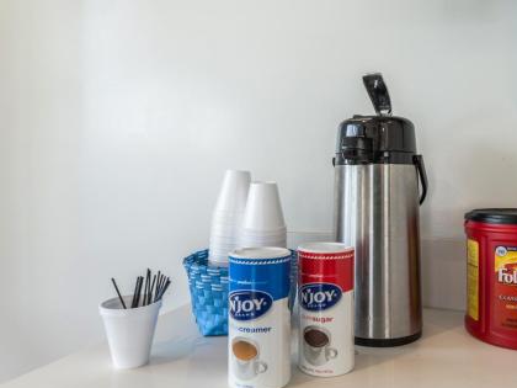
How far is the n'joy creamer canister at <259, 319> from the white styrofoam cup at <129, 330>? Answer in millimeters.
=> roughly 190 mm
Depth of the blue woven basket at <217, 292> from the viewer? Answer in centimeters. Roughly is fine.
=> I'd estimate 79 cm.
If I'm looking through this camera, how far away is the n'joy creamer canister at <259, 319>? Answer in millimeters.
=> Maybe 622 mm.
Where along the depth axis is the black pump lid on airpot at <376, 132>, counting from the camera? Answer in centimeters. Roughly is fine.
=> 75 cm from the camera.
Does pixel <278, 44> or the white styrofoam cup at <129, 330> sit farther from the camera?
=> That's pixel <278, 44>.
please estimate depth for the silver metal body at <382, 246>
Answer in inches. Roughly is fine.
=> 30 in from the camera.
